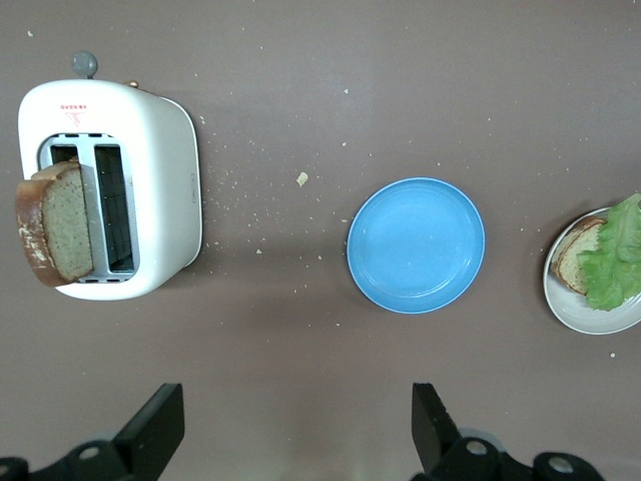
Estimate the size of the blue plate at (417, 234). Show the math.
True size ≈ 19.8 cm
Opposite edges: (348, 245), (484, 245)
Size in pixels = 484 - 348 = 136 px
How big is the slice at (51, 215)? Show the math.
True size ≈ 10.3 cm
Opposite edges: (45, 170), (61, 285)
Size in pixels = sqrt((61 - 45)^2 + (285 - 170)^2) = 116 px
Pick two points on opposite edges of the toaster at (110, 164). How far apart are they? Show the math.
True size ≈ 21.6 cm
Opposite edges: (100, 80), (127, 298)
Size in pixels = sqrt((127 - 100)^2 + (298 - 80)^2) = 220 px
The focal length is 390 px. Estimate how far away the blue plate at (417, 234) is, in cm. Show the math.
Depth = focal length * true size / size in pixels = 390 * 19.8 / 136 = 56.8 cm
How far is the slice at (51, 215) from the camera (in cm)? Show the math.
Depth = focal length * true size / size in pixels = 390 * 10.3 / 116 = 34.6 cm
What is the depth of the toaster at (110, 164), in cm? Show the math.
Depth = focal length * true size / size in pixels = 390 * 21.6 / 220 = 38.3 cm
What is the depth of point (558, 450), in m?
0.664
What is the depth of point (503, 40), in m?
0.522
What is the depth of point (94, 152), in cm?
38.0
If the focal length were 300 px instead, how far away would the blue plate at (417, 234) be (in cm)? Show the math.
Depth = focal length * true size / size in pixels = 300 * 19.8 / 136 = 43.7 cm
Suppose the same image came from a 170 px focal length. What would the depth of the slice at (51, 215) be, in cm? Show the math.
Depth = focal length * true size / size in pixels = 170 * 10.3 / 116 = 15.1 cm
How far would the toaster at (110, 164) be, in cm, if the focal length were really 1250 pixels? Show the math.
Depth = focal length * true size / size in pixels = 1250 * 21.6 / 220 = 122.7 cm
